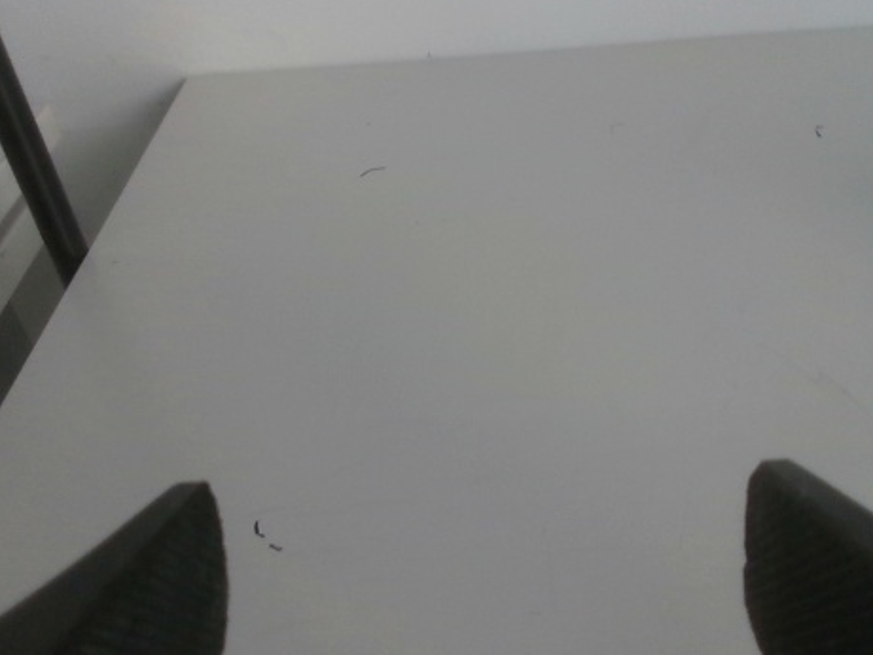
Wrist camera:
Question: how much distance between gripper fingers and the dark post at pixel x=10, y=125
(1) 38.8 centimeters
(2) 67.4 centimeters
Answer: 1

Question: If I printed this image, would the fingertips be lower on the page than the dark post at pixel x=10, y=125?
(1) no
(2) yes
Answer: 2

